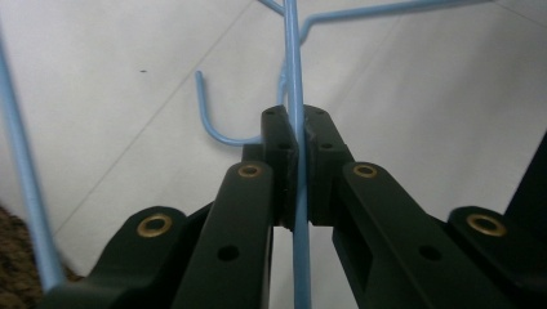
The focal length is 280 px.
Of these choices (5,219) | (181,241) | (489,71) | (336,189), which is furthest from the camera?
(489,71)

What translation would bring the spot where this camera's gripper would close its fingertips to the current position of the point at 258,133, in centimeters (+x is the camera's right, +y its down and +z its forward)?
(-1.4, -0.8, 6.4)

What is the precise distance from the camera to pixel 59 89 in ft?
0.605

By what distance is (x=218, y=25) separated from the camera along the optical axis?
7.57 inches

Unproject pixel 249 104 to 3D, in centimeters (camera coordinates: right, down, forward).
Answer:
(-1.5, -3.1, 17.7)

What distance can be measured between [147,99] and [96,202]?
0.230 ft

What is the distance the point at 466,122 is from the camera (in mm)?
168

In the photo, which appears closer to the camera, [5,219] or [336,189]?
[336,189]

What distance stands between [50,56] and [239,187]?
20.2cm

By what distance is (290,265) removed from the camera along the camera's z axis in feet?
0.500

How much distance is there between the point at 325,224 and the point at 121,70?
0.564ft

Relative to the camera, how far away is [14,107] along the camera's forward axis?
0.182 meters

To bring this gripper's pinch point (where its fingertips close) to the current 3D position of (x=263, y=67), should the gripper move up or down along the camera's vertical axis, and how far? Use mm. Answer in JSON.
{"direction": "up", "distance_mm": 52}

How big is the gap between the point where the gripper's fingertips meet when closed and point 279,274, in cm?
8.2

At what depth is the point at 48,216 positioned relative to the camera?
0.536ft

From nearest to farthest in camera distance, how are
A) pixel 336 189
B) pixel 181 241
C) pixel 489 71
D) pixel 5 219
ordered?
pixel 181 241
pixel 336 189
pixel 5 219
pixel 489 71

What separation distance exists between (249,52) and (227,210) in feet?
0.479

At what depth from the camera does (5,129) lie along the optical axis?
0.179 m

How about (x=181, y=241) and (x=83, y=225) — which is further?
(x=83, y=225)

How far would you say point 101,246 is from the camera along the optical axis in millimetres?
158

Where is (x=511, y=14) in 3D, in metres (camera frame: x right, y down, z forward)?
(0.156, -0.092, 0.183)

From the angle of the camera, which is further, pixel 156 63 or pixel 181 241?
pixel 156 63

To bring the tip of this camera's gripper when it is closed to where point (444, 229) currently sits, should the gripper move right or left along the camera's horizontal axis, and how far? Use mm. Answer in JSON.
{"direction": "right", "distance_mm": 35}

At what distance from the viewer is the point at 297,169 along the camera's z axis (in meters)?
0.089

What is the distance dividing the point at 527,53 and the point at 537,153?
6.6 centimetres

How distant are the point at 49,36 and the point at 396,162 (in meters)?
0.248

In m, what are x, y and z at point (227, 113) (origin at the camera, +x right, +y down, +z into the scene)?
(-0.029, -0.026, 0.176)
